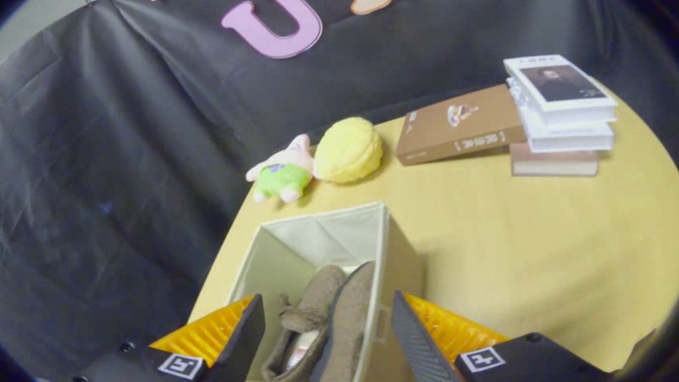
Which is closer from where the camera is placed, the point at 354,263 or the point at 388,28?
the point at 354,263

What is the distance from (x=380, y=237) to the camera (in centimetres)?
24.6

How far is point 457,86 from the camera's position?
2.379 ft

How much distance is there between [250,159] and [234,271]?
63.9 cm

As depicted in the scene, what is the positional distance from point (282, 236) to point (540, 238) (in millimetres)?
392

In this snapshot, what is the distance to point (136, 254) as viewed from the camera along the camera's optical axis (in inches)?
26.47

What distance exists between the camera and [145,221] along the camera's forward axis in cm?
73.0

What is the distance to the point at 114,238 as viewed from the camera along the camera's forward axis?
2.004ft

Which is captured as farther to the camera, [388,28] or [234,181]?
[234,181]

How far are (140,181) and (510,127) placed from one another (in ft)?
3.471

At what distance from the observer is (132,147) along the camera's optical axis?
0.698m

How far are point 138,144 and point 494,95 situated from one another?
3.556ft

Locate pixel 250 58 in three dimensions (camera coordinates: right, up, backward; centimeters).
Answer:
(-31.0, 54.2, -78.0)

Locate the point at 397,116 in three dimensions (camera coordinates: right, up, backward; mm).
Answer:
(205, 298, -870)

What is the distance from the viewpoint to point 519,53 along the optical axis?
0.552 metres

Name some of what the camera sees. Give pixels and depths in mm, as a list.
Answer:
- pale wooden worktop (530, 261): 285 mm
- small pink-and-green plush (282, 172): 647 mm
- yellow plush (348, 151): 554 mm

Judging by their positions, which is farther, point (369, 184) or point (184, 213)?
point (184, 213)

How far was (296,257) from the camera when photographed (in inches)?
16.22
